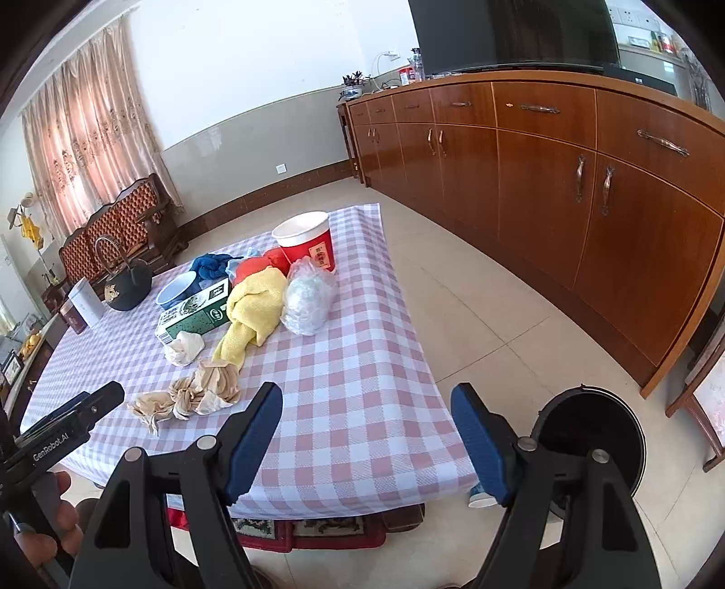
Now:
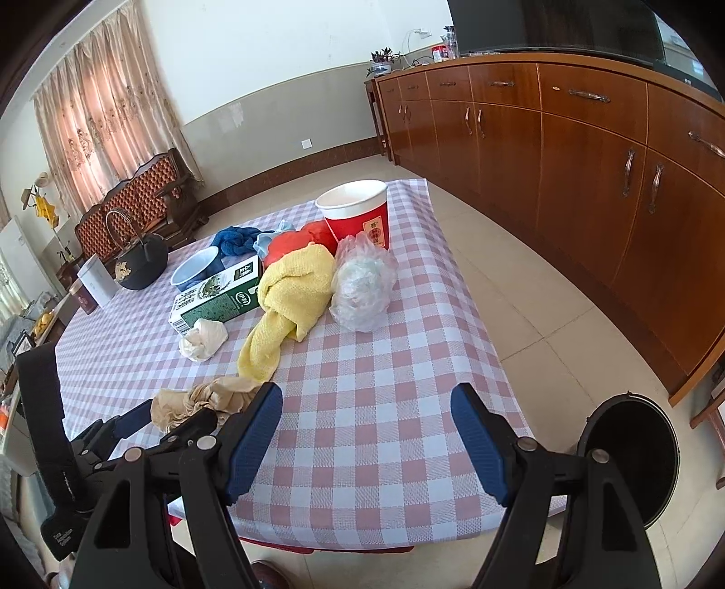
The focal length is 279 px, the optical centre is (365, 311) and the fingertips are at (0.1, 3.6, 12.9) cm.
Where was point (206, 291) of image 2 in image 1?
[186, 308]
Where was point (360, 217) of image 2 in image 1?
[307, 244]
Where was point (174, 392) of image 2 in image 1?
[160, 392]
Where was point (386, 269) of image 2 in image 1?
[324, 285]
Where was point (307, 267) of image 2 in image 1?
[263, 286]
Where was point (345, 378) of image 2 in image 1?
[292, 371]
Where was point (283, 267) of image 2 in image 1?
[245, 287]
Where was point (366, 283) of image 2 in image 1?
[306, 296]
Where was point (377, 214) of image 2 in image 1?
[321, 240]
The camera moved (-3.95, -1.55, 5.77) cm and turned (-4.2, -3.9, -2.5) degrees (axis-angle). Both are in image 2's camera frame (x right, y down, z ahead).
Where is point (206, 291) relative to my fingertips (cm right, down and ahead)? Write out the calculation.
Match in image 1: (186, 308)
Lens distortion: too large to triangulate
Estimated depth ~ 28.6 cm
Right of the camera ~ -18.5 cm
Down from the camera ~ -2.4 cm
From the fingertips = (right, down, depth) - fingertips = (-18.5, -2.4, 28.6) - (0.1, 3.6, 12.9) = (-18.6, -6.0, 15.7) cm
If I closed now, would that point be between the fingertips? no
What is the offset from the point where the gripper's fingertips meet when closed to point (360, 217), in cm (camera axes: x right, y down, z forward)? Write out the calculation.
Match in image 1: (307, 244)
Lens distortion: too large to triangulate
Estimated depth ~ 25.9 cm
Right of the camera ~ -0.4 cm
Down from the camera ~ -9.1 cm
From the fingertips = (right, down, depth) - fingertips = (-0.4, -9.1, 25.9) - (0.1, 3.6, 12.9) = (-0.5, -12.7, 13.0) cm
If I closed now, would that point be between the fingertips? no
